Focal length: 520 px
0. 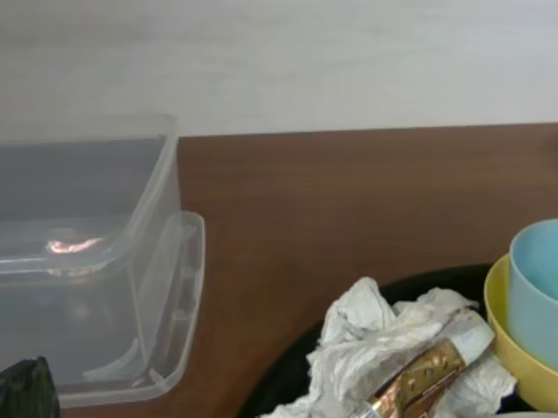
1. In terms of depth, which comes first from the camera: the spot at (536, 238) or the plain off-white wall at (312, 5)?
The spot at (536, 238), it seems.
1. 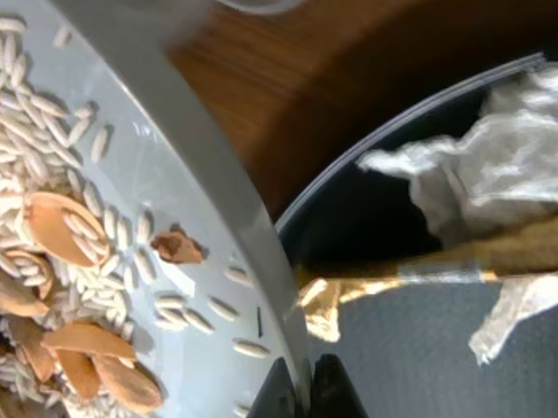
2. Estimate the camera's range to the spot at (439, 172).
Estimated at 7.7 inches.
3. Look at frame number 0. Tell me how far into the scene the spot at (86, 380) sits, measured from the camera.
Maybe 12.3 inches.
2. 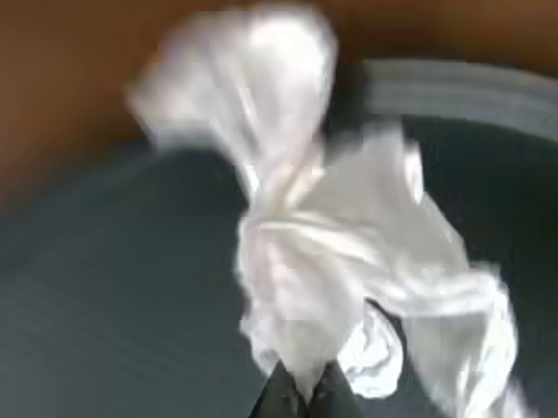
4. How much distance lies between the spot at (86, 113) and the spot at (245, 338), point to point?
My estimate is 2.9 inches.
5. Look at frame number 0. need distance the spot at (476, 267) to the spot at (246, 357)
I get 6.8 inches.
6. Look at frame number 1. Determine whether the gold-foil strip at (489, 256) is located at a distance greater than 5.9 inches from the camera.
yes
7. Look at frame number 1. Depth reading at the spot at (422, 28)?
Its depth is about 7.5 inches.
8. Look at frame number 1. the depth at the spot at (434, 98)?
It's 7.3 inches away.
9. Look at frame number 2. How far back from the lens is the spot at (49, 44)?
The depth is 5.4 inches.
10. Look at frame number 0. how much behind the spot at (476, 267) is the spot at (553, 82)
by 8.9 inches
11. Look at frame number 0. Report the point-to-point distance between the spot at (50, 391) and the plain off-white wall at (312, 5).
Approximately 20.6 inches.
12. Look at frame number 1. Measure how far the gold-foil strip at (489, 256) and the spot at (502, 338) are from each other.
approx 2.5 inches
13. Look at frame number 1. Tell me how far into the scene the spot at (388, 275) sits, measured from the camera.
Roughly 7.9 inches from the viewpoint.
